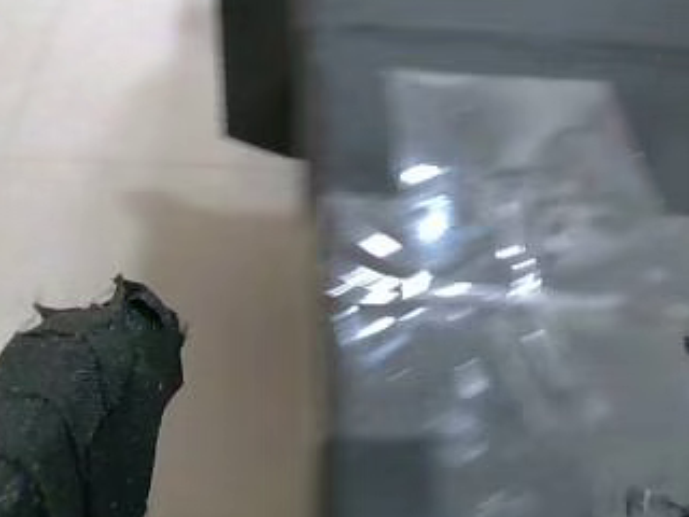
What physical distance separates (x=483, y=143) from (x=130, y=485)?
15.9cm

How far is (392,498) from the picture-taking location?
155 mm

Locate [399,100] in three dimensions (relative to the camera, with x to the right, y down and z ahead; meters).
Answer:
(0.015, -0.043, 0.240)

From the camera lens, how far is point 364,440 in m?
0.16

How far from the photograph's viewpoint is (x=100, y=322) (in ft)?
0.30

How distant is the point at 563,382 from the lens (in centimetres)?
17.1

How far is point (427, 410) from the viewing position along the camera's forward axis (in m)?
0.17

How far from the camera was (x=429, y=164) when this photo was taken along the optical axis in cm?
22.0

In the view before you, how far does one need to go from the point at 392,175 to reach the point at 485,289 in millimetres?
42

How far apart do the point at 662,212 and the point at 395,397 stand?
0.09m

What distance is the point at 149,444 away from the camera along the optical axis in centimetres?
9.6

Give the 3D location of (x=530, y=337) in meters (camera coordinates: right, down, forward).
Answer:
(0.039, 0.016, 0.180)

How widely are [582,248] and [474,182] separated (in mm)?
32

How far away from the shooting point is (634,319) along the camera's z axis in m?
0.18

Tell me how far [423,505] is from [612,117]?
0.14 metres

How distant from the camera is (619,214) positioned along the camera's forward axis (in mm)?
211

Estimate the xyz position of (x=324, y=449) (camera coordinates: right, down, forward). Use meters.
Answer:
(-0.004, 0.035, 0.163)
